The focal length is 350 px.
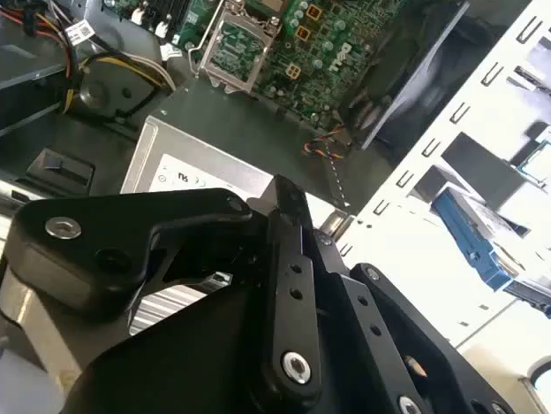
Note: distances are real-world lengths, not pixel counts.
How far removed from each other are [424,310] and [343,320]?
479mm

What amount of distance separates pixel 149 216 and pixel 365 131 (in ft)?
0.53

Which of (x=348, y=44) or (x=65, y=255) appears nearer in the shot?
(x=65, y=255)

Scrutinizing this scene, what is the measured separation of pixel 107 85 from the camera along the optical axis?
0.34m

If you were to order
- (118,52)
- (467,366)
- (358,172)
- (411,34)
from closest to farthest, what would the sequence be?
1. (467,366)
2. (411,34)
3. (358,172)
4. (118,52)

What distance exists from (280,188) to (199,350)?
3.51 inches

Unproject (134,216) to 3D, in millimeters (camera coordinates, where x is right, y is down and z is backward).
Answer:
(-34, 2, -84)

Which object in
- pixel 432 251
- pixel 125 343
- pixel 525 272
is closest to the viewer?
pixel 125 343

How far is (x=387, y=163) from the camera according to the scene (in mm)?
217

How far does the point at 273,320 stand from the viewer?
0.07 m

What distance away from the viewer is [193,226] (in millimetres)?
95

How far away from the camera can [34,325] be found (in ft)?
0.22

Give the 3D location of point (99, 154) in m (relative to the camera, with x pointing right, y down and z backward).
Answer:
(-0.164, -0.049, -0.322)

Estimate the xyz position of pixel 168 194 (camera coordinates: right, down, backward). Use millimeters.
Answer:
(-31, -4, -99)

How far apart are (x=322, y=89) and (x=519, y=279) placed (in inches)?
9.07

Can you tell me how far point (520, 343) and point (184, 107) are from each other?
7.283 feet

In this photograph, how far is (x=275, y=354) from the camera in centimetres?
6.2

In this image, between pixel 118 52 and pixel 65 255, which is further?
pixel 118 52

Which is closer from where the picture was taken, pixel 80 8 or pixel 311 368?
pixel 311 368

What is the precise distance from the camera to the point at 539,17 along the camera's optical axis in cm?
16.0

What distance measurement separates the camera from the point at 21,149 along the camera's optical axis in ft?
0.82

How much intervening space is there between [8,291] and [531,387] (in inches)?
106.69

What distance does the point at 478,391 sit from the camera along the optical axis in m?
0.08
